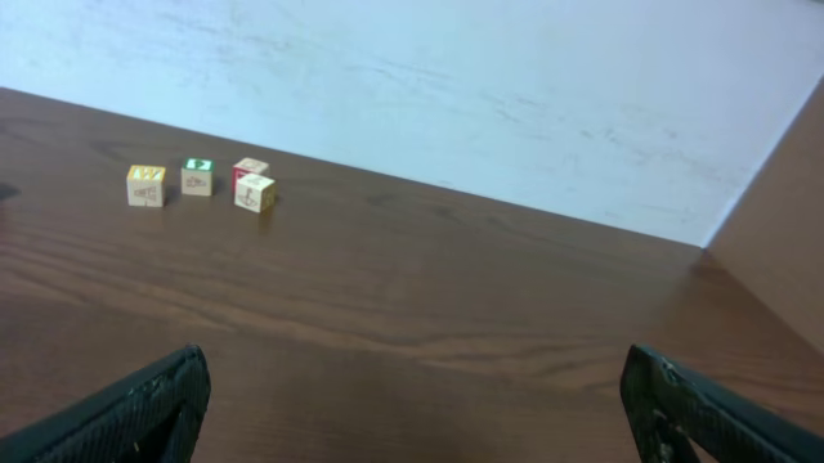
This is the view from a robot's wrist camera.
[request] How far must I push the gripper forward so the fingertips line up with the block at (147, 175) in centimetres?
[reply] About 31.5 centimeters
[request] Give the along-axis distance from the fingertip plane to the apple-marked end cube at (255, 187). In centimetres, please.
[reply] About 34.8 centimeters
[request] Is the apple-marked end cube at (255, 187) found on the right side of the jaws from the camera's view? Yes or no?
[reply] No
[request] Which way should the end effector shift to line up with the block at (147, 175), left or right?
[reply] Left
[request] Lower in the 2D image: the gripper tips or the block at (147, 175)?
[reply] The gripper tips
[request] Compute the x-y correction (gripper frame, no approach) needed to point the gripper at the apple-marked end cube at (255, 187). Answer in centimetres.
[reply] Left: 16.4 centimeters / down: 7.2 centimeters
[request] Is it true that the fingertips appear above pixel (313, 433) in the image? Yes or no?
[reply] Yes
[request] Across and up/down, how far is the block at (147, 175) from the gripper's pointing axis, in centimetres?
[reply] Left: 25.6 centimeters / down: 4.8 centimeters
